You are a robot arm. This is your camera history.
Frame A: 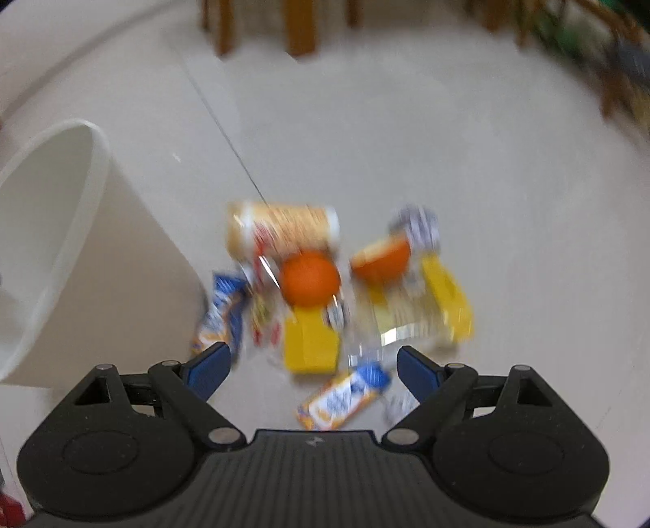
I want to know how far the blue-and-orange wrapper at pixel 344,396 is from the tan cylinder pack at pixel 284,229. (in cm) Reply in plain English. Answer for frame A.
approx 21.2 centimetres

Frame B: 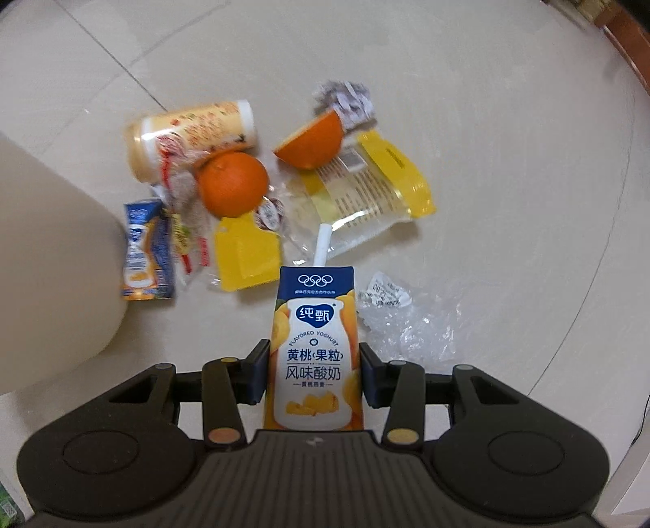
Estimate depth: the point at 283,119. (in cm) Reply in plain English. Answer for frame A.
Around 52.3 centimetres.

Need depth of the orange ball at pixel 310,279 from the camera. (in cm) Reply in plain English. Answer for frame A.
Approximately 36.9 centimetres.

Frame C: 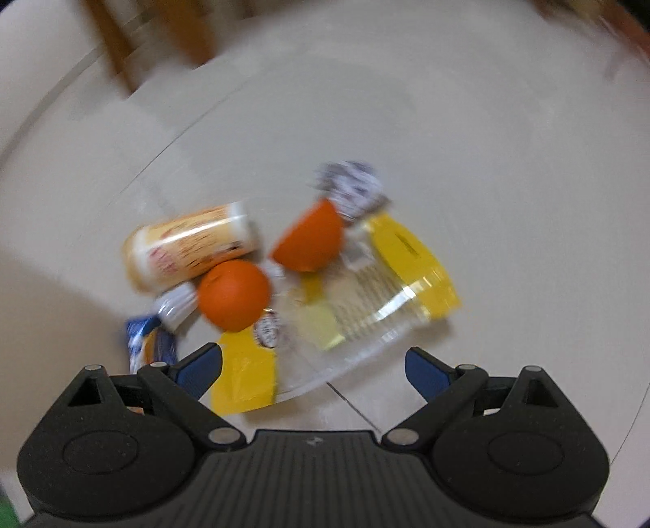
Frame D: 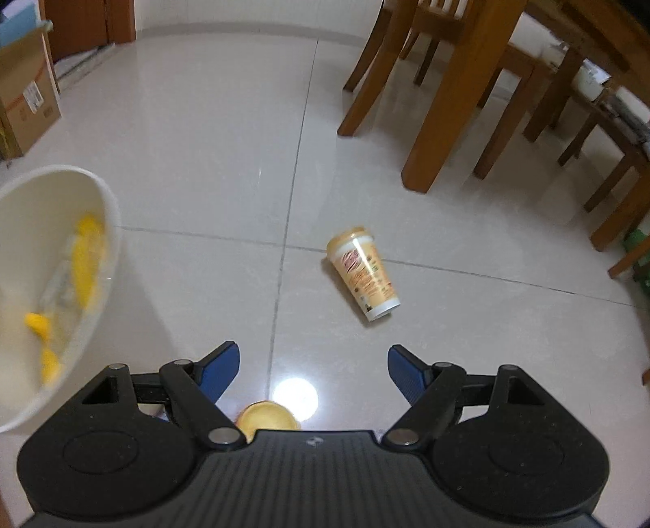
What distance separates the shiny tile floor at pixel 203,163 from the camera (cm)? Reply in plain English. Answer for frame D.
It's about 60.4 centimetres away.

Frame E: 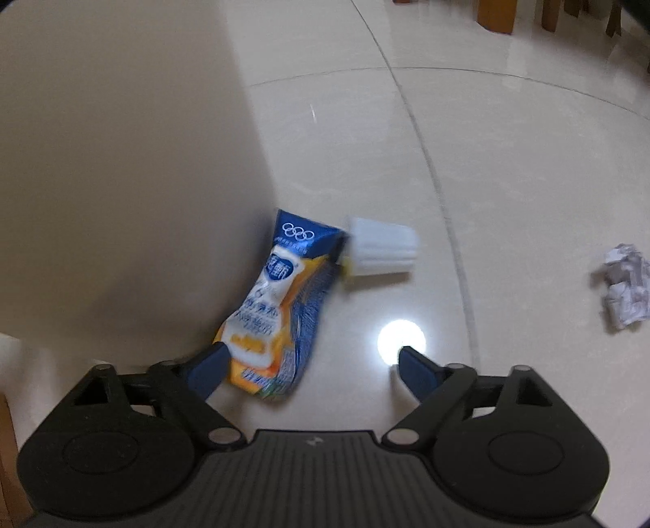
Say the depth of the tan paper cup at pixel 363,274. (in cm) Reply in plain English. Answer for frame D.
45.4 centimetres, roughly.

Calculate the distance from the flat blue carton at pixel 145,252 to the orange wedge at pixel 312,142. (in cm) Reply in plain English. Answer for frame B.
20.5 centimetres or so.

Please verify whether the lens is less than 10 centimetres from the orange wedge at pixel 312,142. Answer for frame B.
No.

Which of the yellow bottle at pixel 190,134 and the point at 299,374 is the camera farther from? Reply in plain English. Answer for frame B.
The yellow bottle at pixel 190,134 sits farther back.

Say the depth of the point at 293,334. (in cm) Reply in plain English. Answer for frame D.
That's 45.7 centimetres.

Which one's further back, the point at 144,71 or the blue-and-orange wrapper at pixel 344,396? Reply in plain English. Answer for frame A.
the point at 144,71

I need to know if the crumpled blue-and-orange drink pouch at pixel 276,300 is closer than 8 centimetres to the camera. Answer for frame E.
No.

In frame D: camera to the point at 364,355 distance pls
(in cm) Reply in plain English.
The point at 364,355 sits about 46.1 centimetres away.

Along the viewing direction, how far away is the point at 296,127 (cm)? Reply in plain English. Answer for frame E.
Estimated at 27.9 centimetres.

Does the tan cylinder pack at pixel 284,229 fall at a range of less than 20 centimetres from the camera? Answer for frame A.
No.

